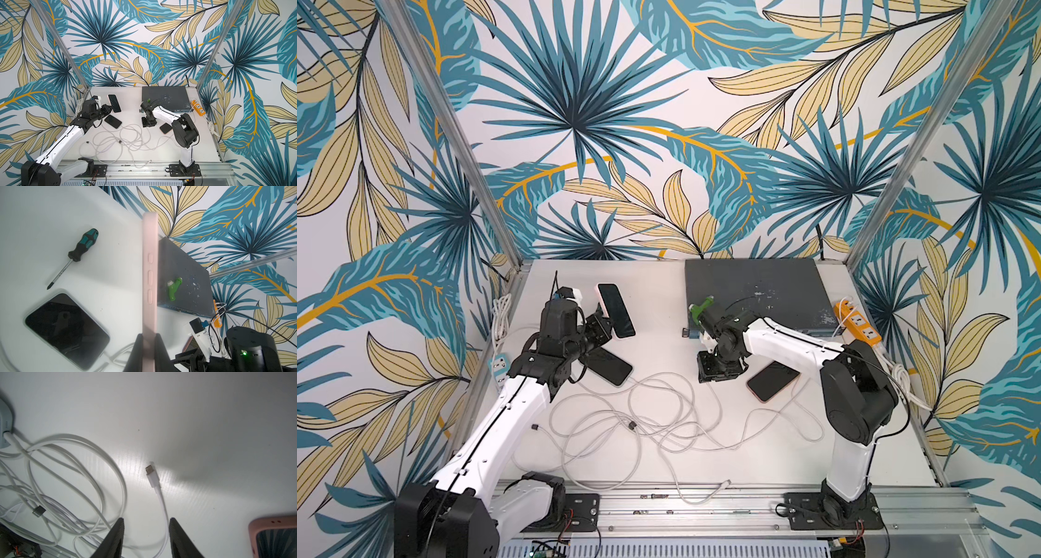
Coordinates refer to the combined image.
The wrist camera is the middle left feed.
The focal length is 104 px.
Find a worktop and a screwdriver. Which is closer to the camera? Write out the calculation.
Worktop: pixel (112, 291), depth: about 29.0 cm
Screwdriver: pixel (76, 254), depth: about 23.7 cm
Comparison: 23.7 < 29.0
Answer: screwdriver
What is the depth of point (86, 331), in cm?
22.2
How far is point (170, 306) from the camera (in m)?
0.385
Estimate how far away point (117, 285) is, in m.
0.305
